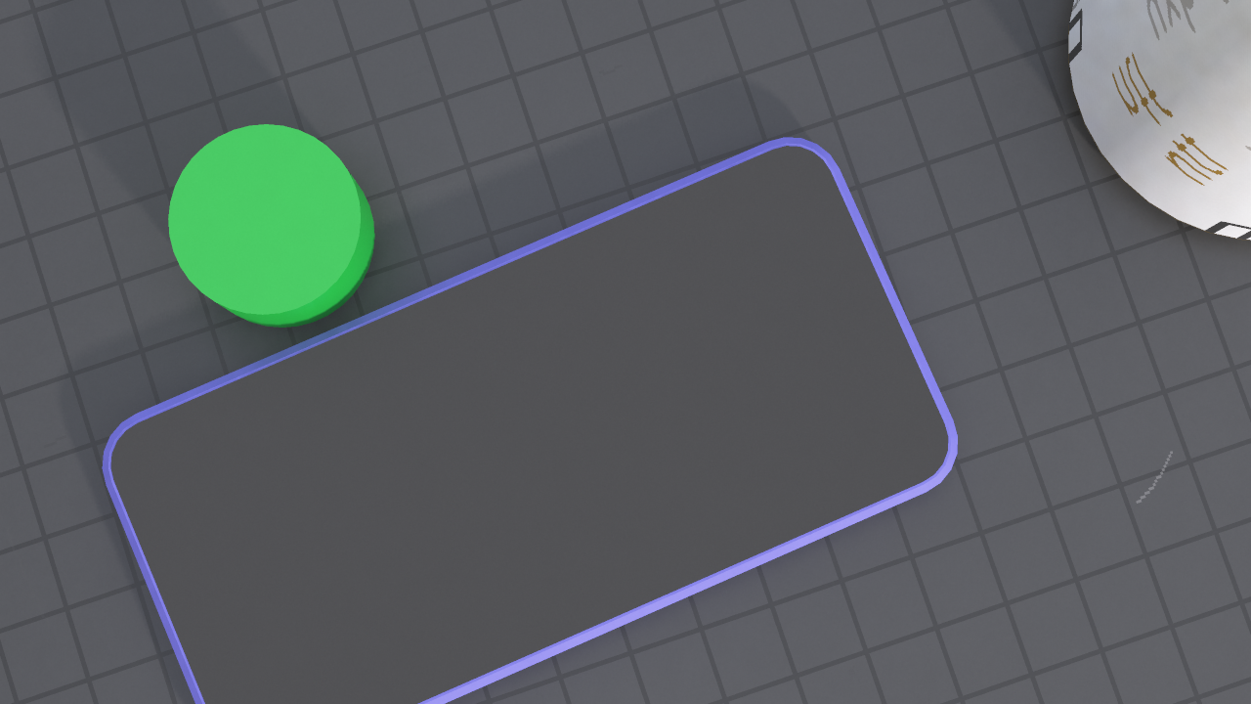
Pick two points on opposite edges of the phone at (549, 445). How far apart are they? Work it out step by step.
True span ≈ 14.9 cm
Edges: (159, 614), (896, 297)
Apparent span = √((896 − 159)² + (614 − 297)²) = 802 px
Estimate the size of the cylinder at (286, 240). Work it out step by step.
True span ≈ 3.8 cm
Edges: (198, 152), (346, 300)
Apparent span = √((346 − 198)² + (300 − 152)²) = 209 px
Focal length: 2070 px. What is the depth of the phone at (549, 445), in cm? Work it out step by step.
Depth = focal length × true span / apparent span = 2070 × 14.9 / 802 = 38.5 cm
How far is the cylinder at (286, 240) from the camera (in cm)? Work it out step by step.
Depth = focal length × true span / apparent span = 2070 × 3.8 / 209 = 37.6 cm
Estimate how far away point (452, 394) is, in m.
0.386
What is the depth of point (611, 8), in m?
0.402
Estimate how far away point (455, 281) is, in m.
0.389
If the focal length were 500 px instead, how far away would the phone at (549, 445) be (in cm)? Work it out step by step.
Depth = focal length × true span / apparent span = 500 × 14.9 / 802 = 9.3 cm
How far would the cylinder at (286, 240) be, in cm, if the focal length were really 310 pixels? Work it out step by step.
Depth = focal length × true span / apparent span = 310 × 3.8 / 209 = 5.6 cm
